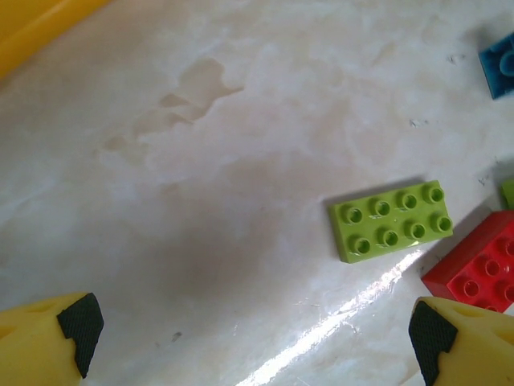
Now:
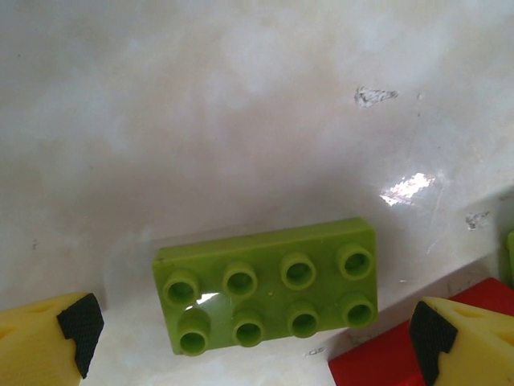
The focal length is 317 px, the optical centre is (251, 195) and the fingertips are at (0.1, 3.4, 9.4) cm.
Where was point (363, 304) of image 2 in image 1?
[445, 217]
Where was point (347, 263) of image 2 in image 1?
[432, 195]
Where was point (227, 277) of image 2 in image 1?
[377, 205]
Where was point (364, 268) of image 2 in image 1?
[440, 197]
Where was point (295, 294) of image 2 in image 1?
[409, 214]
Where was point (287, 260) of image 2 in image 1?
[404, 193]
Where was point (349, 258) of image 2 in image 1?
[433, 192]
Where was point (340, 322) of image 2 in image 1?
[436, 230]
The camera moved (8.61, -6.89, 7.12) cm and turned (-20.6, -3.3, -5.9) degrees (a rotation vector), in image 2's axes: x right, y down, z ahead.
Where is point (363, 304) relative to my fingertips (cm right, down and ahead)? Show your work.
Same point in image 1: (445, 217)
Lens distortion: small
Without the rotation = (445, 217) rotated by (20.6, 3.3, 5.9) degrees = (480, 122)
Disparity in y = 122 - 304 = -182 px
Pixels from centre = 122 - 195 = -73 px
Depth = (focal length * move down - pixels from centre * move ahead) / disparity = (317 * (-6.89) - (-73) * 7.12) / (-182) = (-2184.13 - (-519.76)) / (-182) = -1664.37 / (-182) = 9.1 cm
Right of the camera = (x - centre x) * depth / focal length = (363 - 251) * 9.1 / 317 = 3.2 cm
Down from the camera = (y - centre y) * depth / focal length = (304 - 195) * 9.1 / 317 = 3.1 cm
From the fingertips = (right, down, depth) - fingertips = (3.2, 3.1, 9.1) - (0.1, 3.4, 9.4) = (3.1, -0.3, -0.3) cm
Between the fingers? maybe
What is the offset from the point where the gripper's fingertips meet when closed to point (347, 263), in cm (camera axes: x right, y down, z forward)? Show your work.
Same point in image 1: (432, 195)
Lens distortion: small
Without the rotation = (432, 195) rotated by (20.6, 3.3, 5.9) degrees = (474, 96)
Disparity in y = 96 - 263 = -167 px
Pixels from centre = 96 - 195 = -99 px
Depth = (focal length * move down - pixels from centre * move ahead) / disparity = (317 * (-6.89) - (-99) * 7.12) / (-167) = (-2184.13 - (-704.88)) / (-167) = -1479.25 / (-167) = 8.9 cm
Right of the camera = (x - centre x) * depth / focal length = (347 - 251) * 8.9 / 317 = 2.7 cm
Down from the camera = (y - centre y) * depth / focal length = (263 - 195) * 8.9 / 317 = 1.9 cm
From the fingertips = (right, down, depth) - fingertips = (2.7, 1.9, 8.9) - (0.1, 3.4, 9.4) = (2.6, -1.5, -0.5) cm
Between the fingers? maybe
